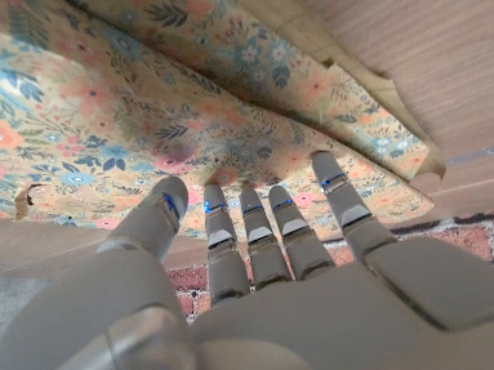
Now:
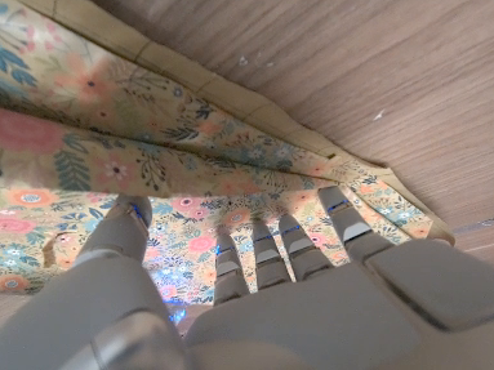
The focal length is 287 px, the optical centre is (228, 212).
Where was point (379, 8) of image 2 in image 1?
out of view
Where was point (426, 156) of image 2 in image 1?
[434, 50]
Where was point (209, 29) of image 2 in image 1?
out of view
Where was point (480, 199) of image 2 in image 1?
[489, 116]
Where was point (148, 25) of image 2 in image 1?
out of view
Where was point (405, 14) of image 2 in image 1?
out of view
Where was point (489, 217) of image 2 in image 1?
out of view
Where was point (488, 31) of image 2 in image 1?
out of view
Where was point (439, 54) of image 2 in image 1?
out of view
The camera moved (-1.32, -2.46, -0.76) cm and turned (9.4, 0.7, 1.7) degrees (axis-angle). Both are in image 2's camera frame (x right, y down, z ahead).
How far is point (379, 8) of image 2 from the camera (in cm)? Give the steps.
Same point in image 1: out of view, so can't triangulate
Estimated depth ≈ 9.2 cm
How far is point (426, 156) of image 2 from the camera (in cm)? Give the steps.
Same point in image 1: (434, 50)
Lens distortion: small, but non-square pixels can throw off triangulation
Estimated depth ≈ 16.6 cm
